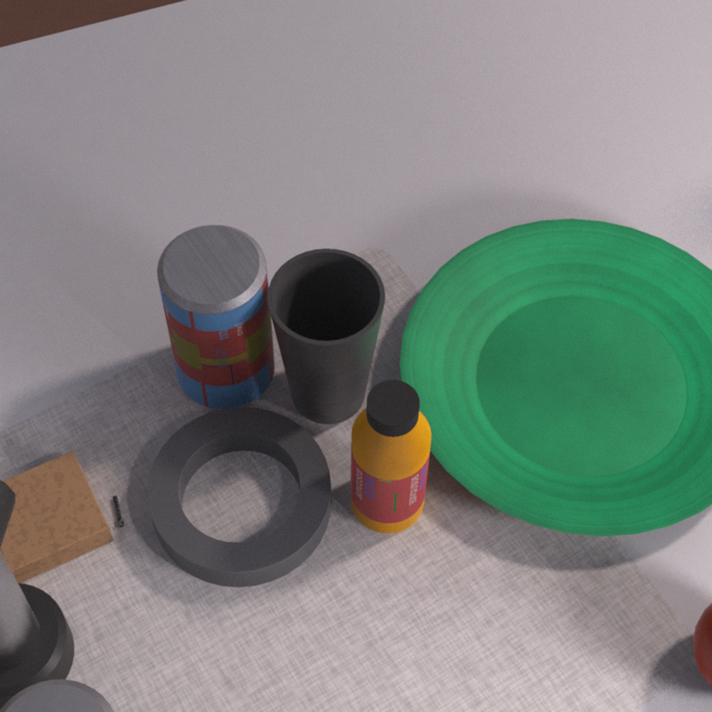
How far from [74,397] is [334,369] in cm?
19.4

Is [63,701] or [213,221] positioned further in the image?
[213,221]

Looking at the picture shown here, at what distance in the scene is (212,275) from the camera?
80.7cm

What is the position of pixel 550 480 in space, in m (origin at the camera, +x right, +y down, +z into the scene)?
(0.125, 0.080, 0.864)

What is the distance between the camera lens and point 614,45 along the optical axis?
42.52 inches

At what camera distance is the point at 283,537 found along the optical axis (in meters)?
0.823

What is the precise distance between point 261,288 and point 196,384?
0.099 metres

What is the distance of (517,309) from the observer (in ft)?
3.077

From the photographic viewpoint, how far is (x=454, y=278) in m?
0.931

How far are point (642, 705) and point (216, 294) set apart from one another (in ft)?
1.144

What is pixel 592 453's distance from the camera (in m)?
0.878

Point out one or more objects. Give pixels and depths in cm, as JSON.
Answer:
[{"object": "box", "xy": [52, 518], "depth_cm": 83.2}]

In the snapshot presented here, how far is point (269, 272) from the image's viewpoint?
95.9 cm

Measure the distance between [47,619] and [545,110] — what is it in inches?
21.25

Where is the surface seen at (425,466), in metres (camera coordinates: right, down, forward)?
(0.041, 0.066, 0.800)

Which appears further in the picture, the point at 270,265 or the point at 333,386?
the point at 270,265

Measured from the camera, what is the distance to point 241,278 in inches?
31.72

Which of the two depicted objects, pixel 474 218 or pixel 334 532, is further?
pixel 474 218
